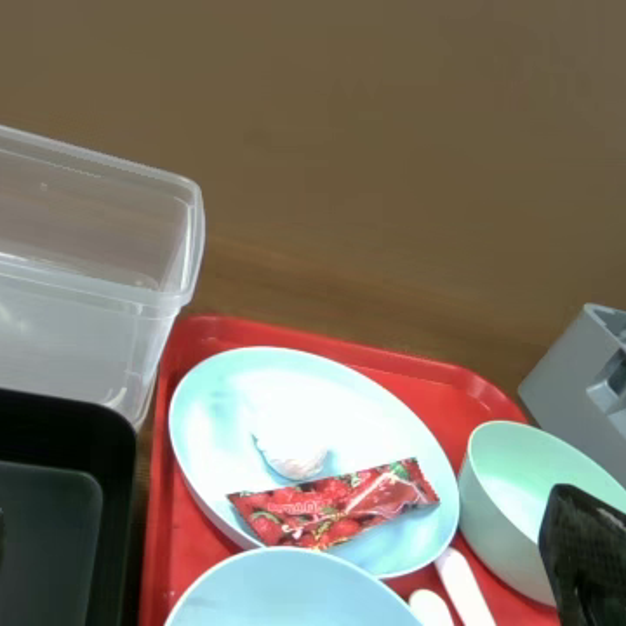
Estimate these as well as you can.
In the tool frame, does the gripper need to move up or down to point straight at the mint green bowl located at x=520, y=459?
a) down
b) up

a

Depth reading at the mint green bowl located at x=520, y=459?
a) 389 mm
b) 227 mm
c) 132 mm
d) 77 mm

a

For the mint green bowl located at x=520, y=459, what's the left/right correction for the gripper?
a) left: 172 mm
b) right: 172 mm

b

